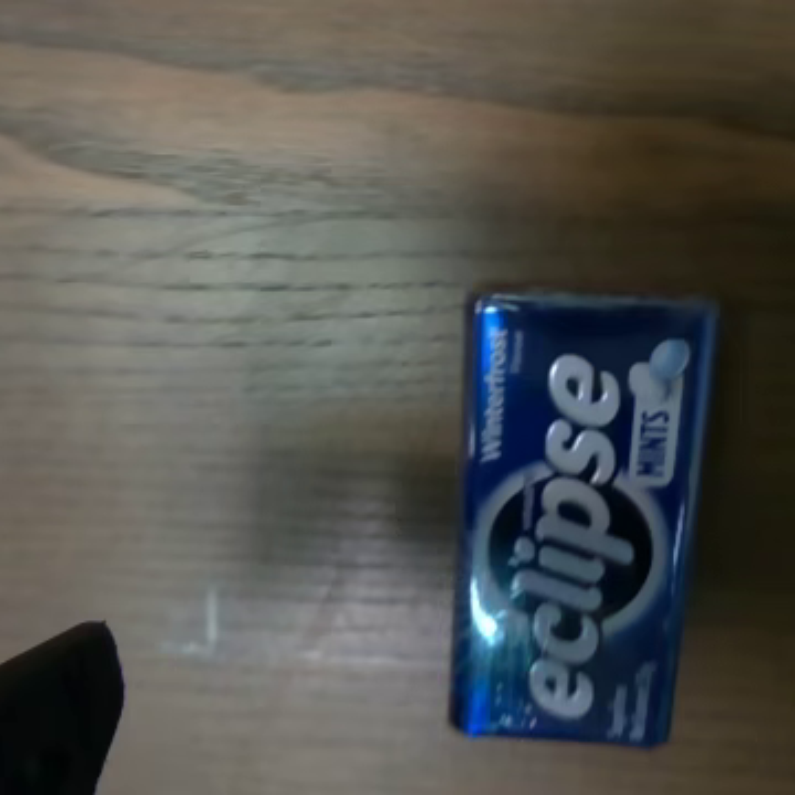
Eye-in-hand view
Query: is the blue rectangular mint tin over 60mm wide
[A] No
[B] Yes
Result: A
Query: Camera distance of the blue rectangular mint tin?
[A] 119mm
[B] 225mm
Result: A
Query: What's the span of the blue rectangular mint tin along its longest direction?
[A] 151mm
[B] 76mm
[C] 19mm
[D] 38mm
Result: B
